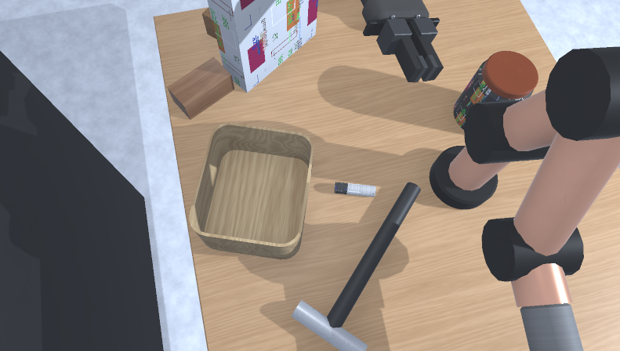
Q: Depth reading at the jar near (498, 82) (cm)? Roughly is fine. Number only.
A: 61
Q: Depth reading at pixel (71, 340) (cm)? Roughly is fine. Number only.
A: 81
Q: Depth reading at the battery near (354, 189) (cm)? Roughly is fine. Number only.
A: 66
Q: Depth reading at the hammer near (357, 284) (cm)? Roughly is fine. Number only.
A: 60
